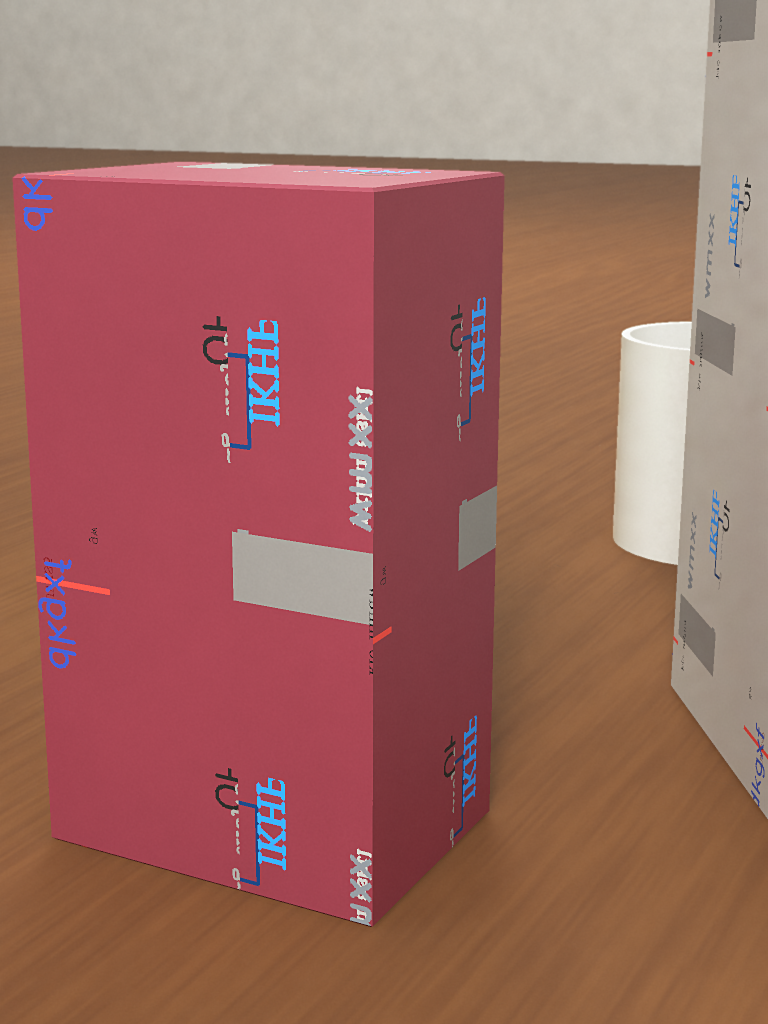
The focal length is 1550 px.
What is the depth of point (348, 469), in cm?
32.5
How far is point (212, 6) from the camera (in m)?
4.029
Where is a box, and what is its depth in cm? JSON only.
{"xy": [265, 516], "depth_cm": 33.8}
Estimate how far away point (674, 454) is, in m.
0.607
